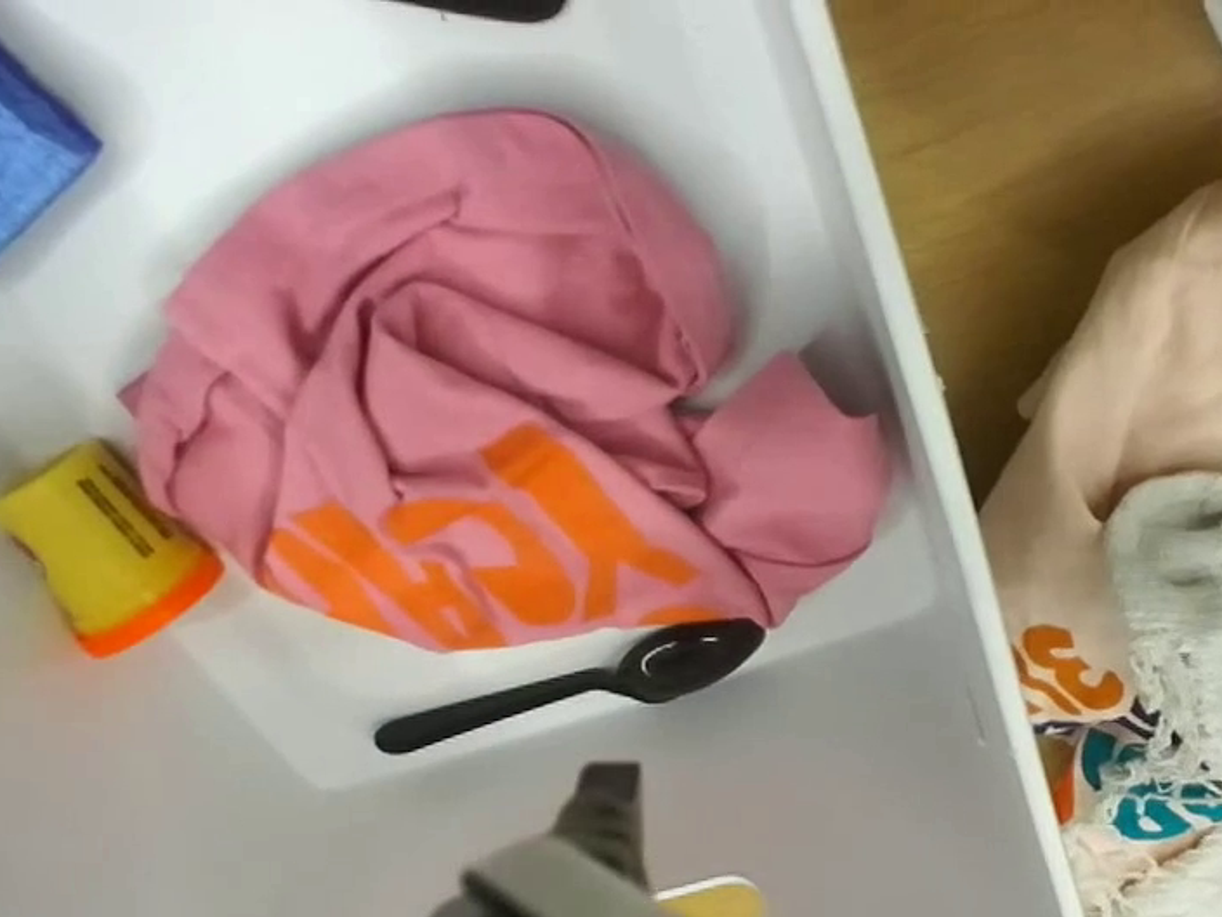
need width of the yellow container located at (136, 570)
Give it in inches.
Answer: around 1.5 in
